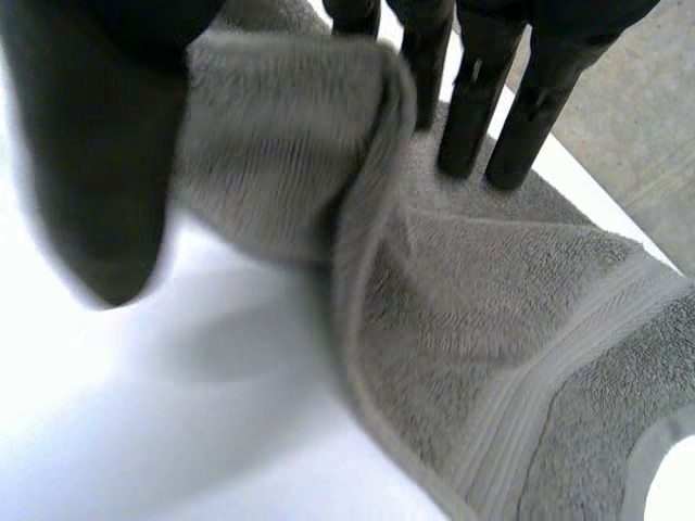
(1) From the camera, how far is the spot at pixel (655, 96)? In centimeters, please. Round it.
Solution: 57 centimeters
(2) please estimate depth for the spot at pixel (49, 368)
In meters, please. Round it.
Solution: 0.24 meters
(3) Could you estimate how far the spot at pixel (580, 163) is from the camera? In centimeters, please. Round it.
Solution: 65 centimeters
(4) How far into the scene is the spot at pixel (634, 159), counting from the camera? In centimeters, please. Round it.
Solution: 59 centimeters
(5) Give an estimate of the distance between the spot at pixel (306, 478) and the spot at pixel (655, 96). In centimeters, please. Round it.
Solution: 65 centimeters
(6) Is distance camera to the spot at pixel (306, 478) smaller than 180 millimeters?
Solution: no
